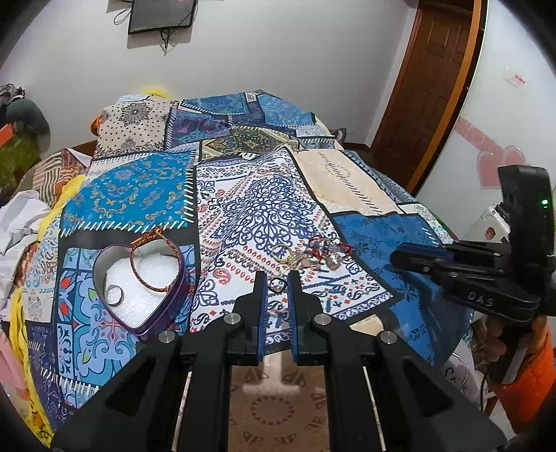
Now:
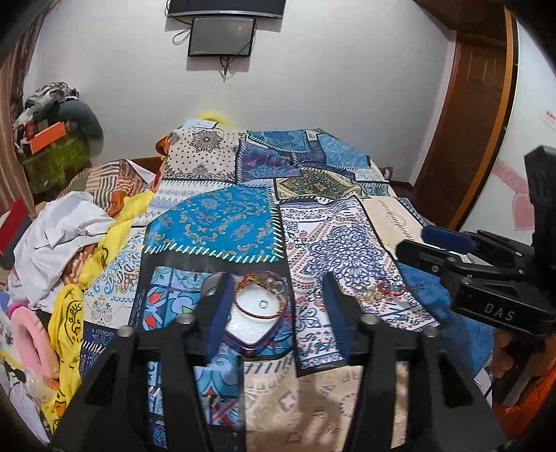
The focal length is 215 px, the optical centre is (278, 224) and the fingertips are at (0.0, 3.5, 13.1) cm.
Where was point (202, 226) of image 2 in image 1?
[111, 198]
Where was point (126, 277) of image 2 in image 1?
[48, 266]
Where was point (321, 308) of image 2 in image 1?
[221, 279]
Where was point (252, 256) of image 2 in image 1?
[159, 224]
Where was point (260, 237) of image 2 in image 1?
[169, 203]
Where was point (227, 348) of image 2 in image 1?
[126, 333]
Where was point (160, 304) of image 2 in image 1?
[70, 289]
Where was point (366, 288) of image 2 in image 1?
[285, 251]
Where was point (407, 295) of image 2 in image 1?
[346, 257]
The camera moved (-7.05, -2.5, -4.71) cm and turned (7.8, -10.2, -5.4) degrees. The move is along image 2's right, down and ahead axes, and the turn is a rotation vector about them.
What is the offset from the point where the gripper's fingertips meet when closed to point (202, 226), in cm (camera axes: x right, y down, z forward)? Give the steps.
Same point in image 1: (111, 198)
Lens distortion: too large to triangulate
Depth by eye ~ 32.9 cm
Right of the camera ~ -12.3 cm
Down from the camera ~ 0.3 cm
Offset = (right, down, depth) - fingertips = (-12.3, 0.3, 32.9) - (0.0, 3.5, 13.1) = (-12.3, -3.2, 19.8) cm
Between the fingers? no
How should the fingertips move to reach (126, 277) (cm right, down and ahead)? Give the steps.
Same point in image 1: (48, 266)
Lens distortion: too large to triangulate
Depth by eye ~ 25.4 cm
Right of the camera ~ -22.8 cm
Down from the camera ~ 7.9 cm
Offset = (right, down, depth) - fingertips = (-22.8, 7.9, 25.4) - (0.0, 3.5, 13.1) = (-22.8, 4.4, 12.3) cm
Between the fingers? no
